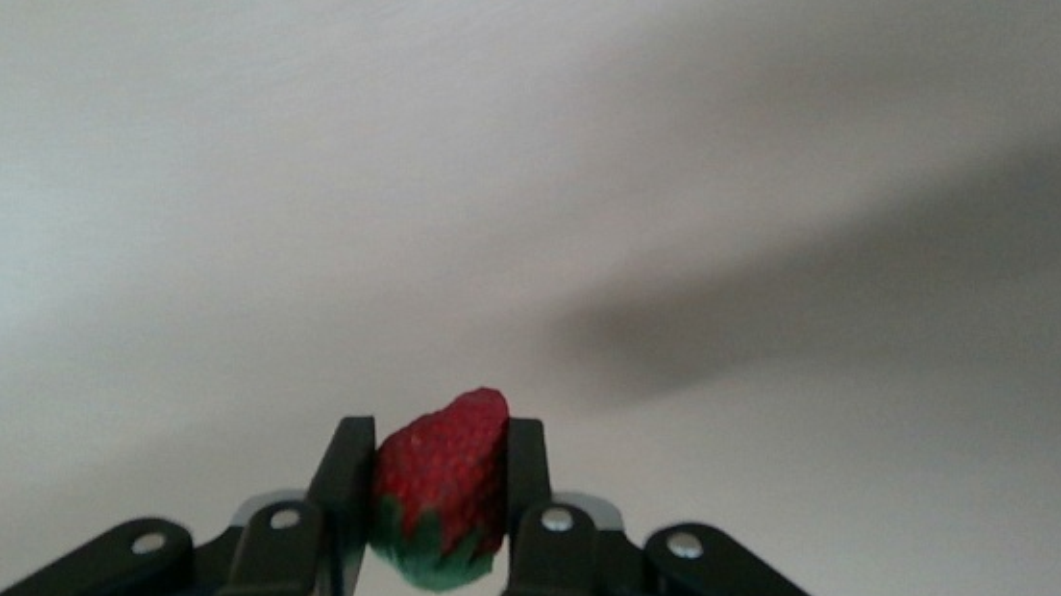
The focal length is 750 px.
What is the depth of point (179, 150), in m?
0.245
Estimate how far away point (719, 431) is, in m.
0.218
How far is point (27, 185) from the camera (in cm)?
26.7
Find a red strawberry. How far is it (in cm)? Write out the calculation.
Pixel: (439, 471)
Edge pixels: (436, 589), (442, 410)
Size in pixels = sqrt((442 - 436)^2 + (589 - 410)^2) = 179 px
Physical size: about 3.3 cm
Depth = focal length * physical size / size in pixels = 750 * 3.3 / 179 = 13.8 cm
